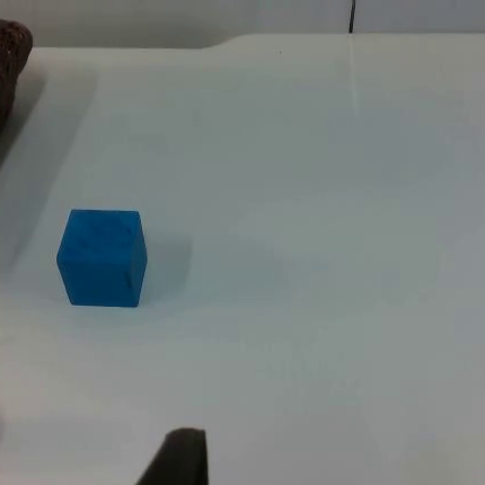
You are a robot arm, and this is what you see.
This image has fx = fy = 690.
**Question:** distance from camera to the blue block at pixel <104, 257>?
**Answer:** Somewhere near 464 mm.

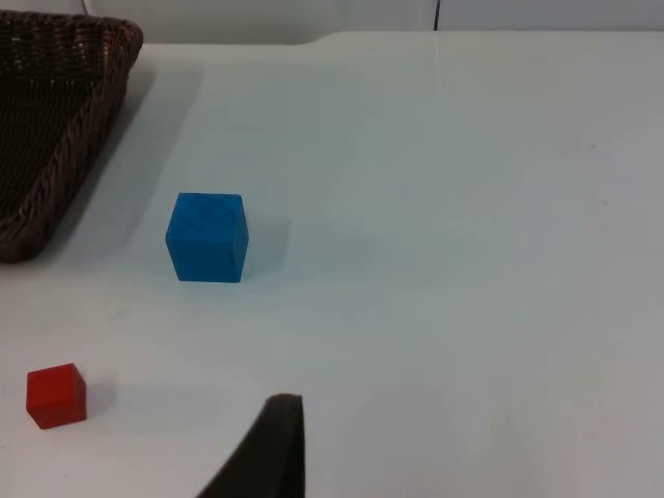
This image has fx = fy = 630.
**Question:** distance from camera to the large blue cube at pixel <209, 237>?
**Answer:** Somewhere near 464 mm.

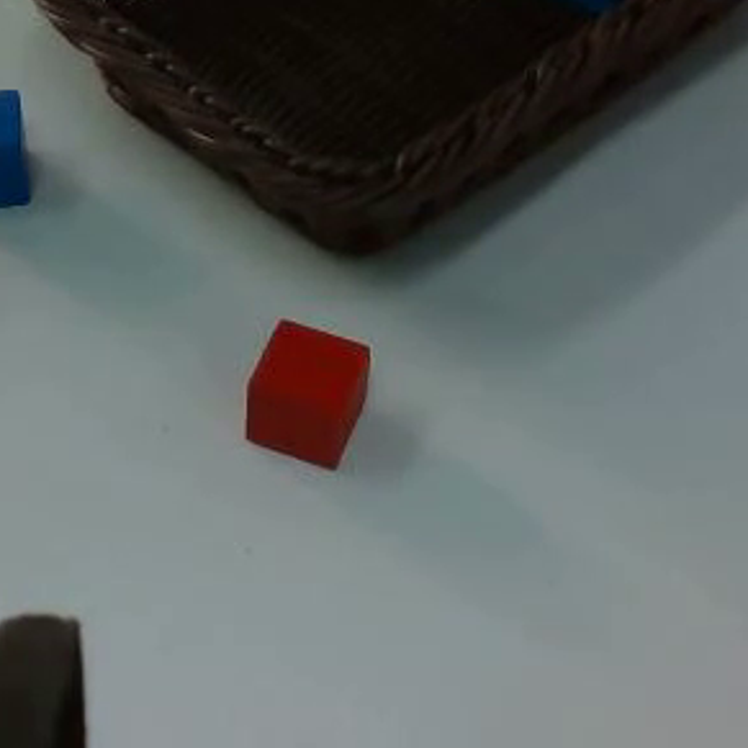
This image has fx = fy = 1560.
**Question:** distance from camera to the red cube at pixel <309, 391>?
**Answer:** Somewhere near 455 mm.

